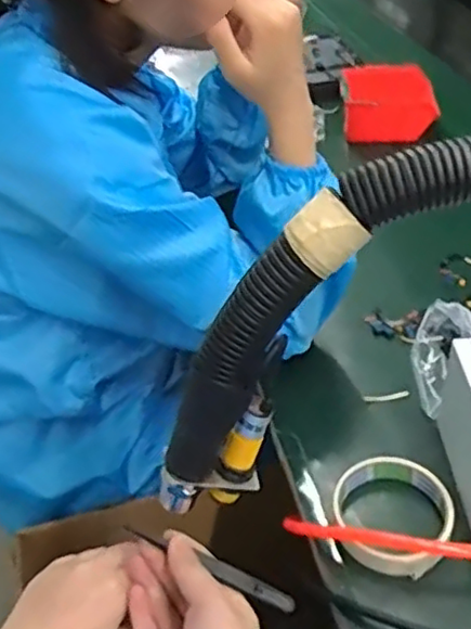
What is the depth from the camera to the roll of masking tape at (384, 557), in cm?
51.8
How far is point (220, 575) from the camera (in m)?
0.417
